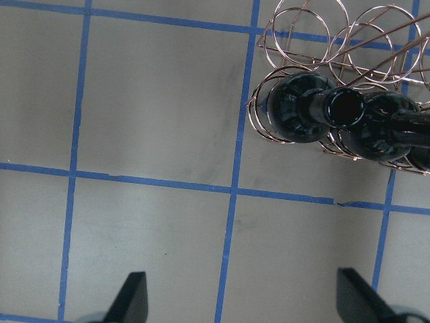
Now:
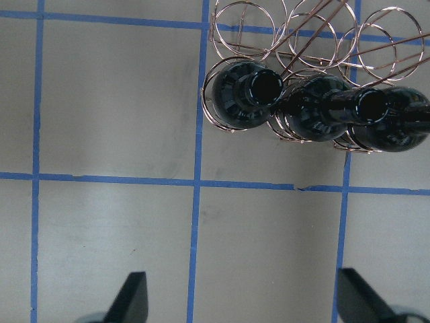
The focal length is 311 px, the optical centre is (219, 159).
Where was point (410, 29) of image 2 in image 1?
out of view
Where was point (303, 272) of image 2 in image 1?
[336, 290]
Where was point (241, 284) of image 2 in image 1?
[271, 297]
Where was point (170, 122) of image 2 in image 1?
[211, 126]
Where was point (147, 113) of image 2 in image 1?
[188, 116]
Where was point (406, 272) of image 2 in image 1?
out of view
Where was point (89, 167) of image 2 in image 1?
[126, 168]
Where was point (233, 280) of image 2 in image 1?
[263, 292]
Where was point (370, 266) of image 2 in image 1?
[407, 289]
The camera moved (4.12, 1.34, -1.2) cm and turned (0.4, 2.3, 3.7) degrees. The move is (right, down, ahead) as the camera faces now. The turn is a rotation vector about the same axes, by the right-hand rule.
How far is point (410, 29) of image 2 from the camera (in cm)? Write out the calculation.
In image 1: out of view, so can't triangulate
Estimated depth ≈ 48.8 cm
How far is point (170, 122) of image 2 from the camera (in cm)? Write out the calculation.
In image 1: (211, 126)
Lens distortion: small
Corrected for the turn = (211, 126) rotated by (-0.4, -2.3, -3.7) degrees = (196, 129)
Parallax in x = 196 - 170 = 26 px
Pixels from centre = 196 - 219 = -23 px
Depth = (focal length · move right - pixels from centre · move ahead) / parallax = (311 · 4.12 - (-23) · (-1.2)) / 26 = (1281.32 - 27.6) / 26 = 1253.72 / 26 = 48.2 cm
